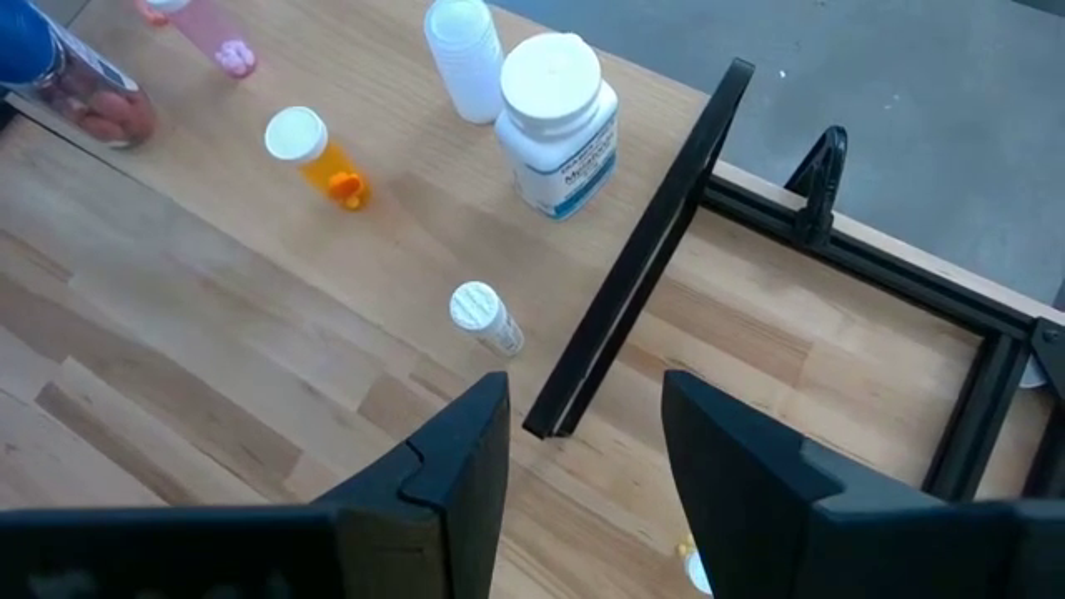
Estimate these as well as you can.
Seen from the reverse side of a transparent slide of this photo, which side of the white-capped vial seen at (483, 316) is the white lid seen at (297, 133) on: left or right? right
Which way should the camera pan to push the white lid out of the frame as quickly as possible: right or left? right
